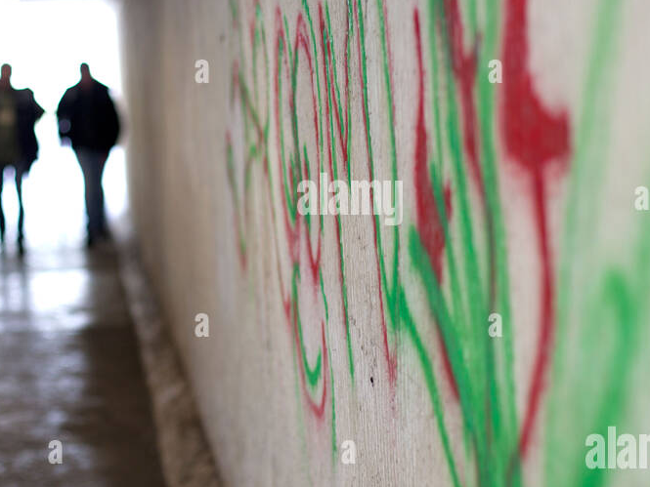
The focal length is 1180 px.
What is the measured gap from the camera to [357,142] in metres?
2.67

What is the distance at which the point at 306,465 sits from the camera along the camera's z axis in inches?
140

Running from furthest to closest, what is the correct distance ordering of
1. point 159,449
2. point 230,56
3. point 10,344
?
1. point 10,344
2. point 159,449
3. point 230,56

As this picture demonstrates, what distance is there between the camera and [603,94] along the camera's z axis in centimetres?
146

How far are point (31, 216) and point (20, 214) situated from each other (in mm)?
4573

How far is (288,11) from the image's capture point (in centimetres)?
343

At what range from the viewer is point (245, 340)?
472cm

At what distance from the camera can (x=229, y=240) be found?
16.7 ft

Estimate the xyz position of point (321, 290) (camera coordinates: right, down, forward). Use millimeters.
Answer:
(-10, 127, 3196)

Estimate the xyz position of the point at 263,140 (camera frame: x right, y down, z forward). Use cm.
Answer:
(-21, -35, 404)

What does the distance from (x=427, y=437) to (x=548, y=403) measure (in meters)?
0.63

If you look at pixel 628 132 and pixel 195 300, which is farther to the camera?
pixel 195 300

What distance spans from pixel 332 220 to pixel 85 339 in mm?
6535

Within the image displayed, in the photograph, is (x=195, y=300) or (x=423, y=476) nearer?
(x=423, y=476)

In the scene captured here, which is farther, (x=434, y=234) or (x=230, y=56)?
(x=230, y=56)

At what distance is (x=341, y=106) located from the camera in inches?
111

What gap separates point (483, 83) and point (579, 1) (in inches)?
12.1

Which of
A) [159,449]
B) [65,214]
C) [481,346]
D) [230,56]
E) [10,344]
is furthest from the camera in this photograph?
[65,214]

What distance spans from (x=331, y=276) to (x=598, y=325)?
5.21ft

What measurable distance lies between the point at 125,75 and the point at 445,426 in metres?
13.6

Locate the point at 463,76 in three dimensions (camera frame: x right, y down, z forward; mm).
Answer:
(220, -264, 1868)

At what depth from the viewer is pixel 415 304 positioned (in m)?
2.26

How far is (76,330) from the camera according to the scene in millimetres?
9465
